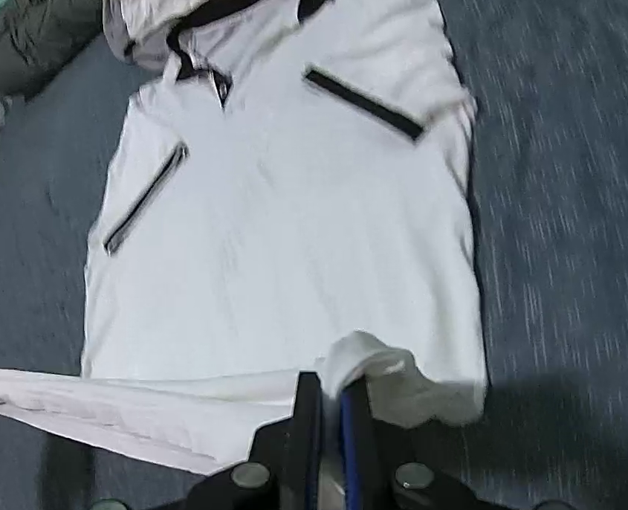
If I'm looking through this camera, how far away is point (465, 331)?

around 251 mm

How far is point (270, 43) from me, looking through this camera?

around 460 mm

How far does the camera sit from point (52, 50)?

around 863 mm

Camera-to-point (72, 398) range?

around 169 mm

